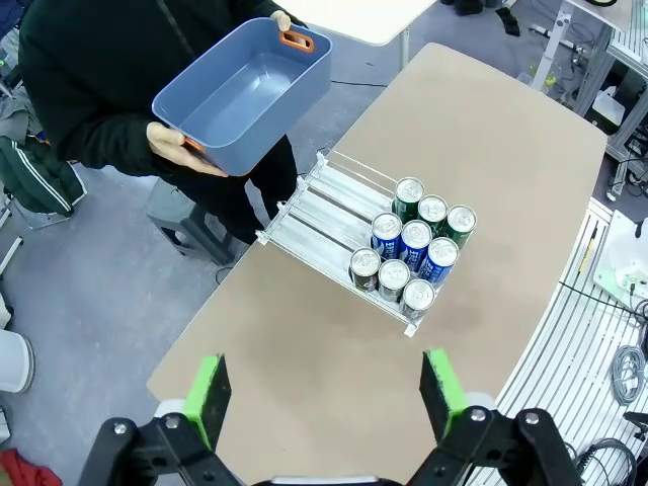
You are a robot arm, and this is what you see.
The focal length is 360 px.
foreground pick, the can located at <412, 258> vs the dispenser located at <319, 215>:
can
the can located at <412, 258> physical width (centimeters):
4.2
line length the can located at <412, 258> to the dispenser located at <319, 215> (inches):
9.8
